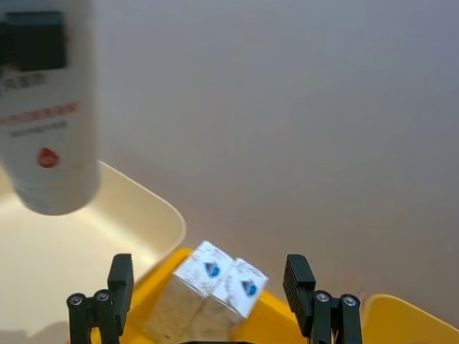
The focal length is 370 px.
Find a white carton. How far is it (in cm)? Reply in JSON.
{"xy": [201, 272], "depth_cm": 32.7}
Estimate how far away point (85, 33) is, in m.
0.13
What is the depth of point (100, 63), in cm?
46.3
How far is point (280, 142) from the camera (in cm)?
36.4
